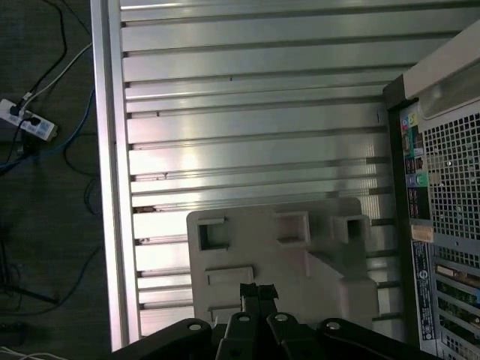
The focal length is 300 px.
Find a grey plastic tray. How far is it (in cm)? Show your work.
Pixel: (300, 262)
Edges: (191, 278), (366, 262)
Span in pixels = √((366 − 191)² + (278 − 262)²) = 176 px
Actual span ≈ 21.7 cm
Depth = focal length × actual span / span in pixels = 300 × 21.7 / 176 = 37.0 cm
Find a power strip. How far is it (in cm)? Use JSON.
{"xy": [29, 124], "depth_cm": 116.0}
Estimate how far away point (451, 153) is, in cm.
28.8
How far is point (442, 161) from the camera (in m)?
0.295
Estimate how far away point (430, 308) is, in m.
0.354
